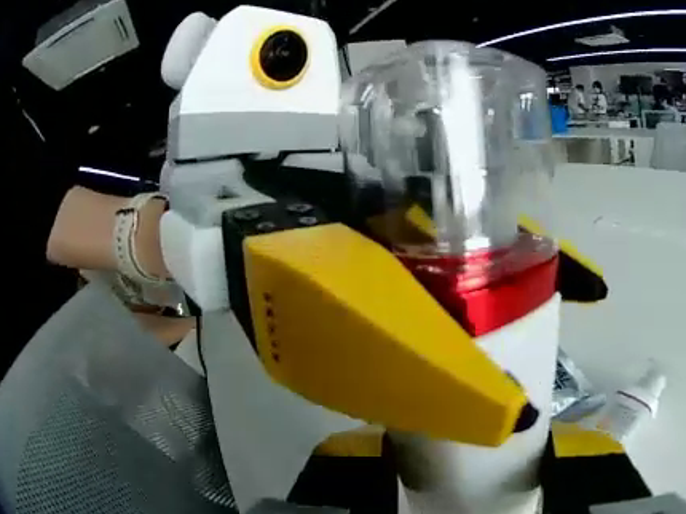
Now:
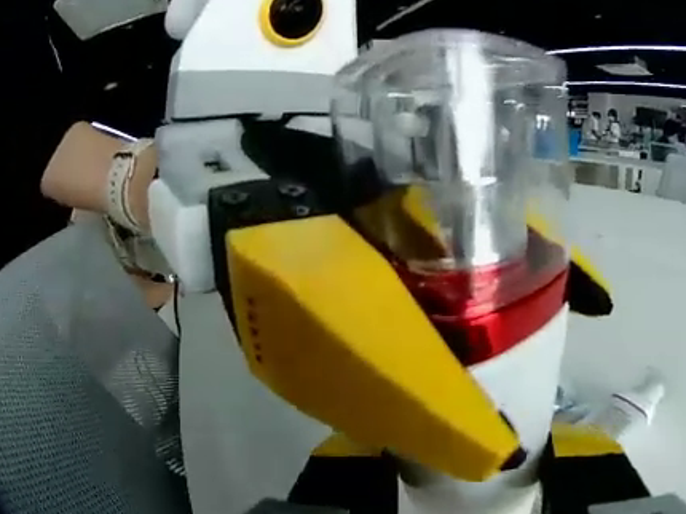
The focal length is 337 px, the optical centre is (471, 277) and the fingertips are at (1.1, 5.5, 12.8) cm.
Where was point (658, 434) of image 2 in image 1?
[662, 424]
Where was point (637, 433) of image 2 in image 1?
[641, 429]
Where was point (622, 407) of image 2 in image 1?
[627, 404]
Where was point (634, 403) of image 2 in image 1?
[638, 398]
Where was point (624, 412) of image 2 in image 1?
[629, 409]
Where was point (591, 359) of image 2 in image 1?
[590, 355]
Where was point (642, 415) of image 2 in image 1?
[646, 410]
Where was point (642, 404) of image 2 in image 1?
[645, 398]
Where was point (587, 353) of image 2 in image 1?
[586, 347]
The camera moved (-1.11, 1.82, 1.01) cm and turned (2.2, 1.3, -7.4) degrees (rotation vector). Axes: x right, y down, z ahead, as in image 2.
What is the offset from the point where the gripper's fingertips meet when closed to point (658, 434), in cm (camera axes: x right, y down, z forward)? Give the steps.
Match in image 1: (662, 424)
Lens distortion: too large to triangulate
Depth ≈ 16.4 cm
Right of the camera ≈ 11.3 cm
Down from the camera ≈ 9.5 cm
Offset = (right, down, depth) − fingertips = (11.3, 9.5, 16.4) − (1.1, 5.5, 12.8) = (10.2, 4.0, 3.6) cm
Would the fingertips close on that exact spot? no
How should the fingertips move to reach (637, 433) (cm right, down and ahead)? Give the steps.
Match in image 1: (641, 429)
Lens distortion: too large to triangulate
Depth ≈ 14.7 cm
Right of the camera ≈ 8.7 cm
Down from the camera ≈ 8.2 cm
Offset = (right, down, depth) − fingertips = (8.7, 8.2, 14.7) − (1.1, 5.5, 12.8) = (7.6, 2.7, 1.9) cm
Would the fingertips close on that exact spot? no
